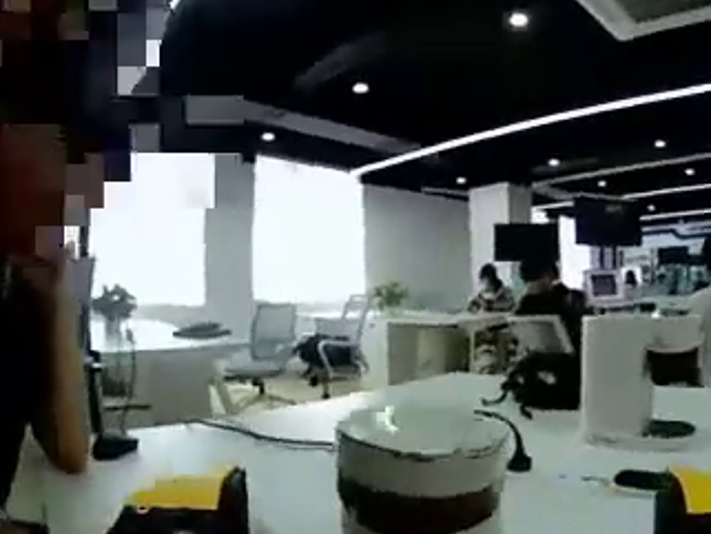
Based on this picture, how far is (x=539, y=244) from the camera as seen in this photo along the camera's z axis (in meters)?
4.15

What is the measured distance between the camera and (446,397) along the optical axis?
3.706 feet

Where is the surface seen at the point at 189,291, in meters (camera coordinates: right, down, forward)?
(-1.825, 0.259, 4.874)

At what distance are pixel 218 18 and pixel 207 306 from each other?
2971mm

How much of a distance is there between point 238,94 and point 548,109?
125.45 inches

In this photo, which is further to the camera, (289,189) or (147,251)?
(289,189)

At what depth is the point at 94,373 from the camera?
3.638ft

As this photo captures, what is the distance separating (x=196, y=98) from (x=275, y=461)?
4364 millimetres

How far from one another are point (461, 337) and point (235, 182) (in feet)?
10.26

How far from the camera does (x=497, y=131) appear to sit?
4789 millimetres

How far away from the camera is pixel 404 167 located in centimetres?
608.3

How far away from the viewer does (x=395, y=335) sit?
4.16 m

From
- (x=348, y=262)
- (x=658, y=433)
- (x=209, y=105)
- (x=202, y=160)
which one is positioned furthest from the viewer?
(x=348, y=262)

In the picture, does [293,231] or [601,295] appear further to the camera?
[293,231]

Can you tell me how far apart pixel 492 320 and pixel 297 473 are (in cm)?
352.0

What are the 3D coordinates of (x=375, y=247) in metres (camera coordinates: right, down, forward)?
(0.259, -0.260, 6.089)

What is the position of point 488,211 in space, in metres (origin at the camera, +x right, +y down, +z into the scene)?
(1.735, -0.736, 5.936)

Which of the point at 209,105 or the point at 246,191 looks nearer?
the point at 209,105

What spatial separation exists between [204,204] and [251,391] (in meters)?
2.31

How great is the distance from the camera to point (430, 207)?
6.51 m

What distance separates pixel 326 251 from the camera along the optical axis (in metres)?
5.93

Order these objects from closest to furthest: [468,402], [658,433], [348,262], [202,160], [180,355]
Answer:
[658,433] → [468,402] → [180,355] → [202,160] → [348,262]

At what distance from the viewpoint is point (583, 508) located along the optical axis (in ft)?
1.49
